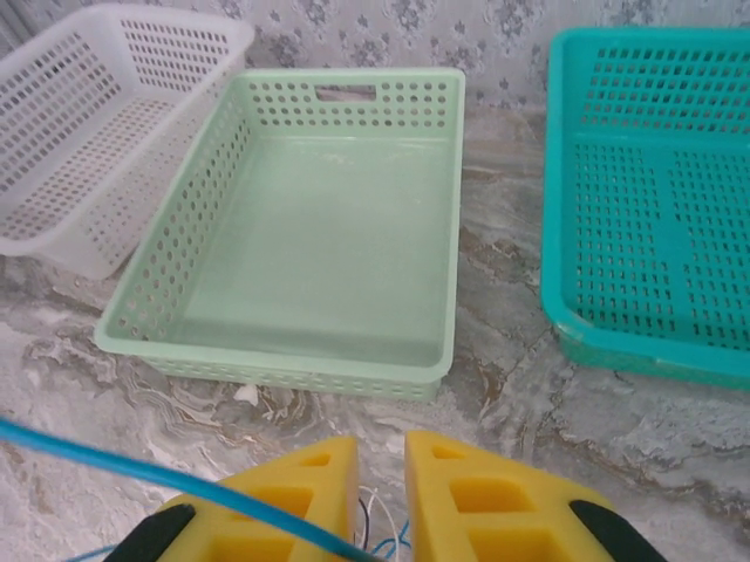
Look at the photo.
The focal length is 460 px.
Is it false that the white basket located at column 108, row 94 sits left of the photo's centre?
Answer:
No
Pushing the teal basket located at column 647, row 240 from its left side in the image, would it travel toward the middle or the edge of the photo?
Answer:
The edge
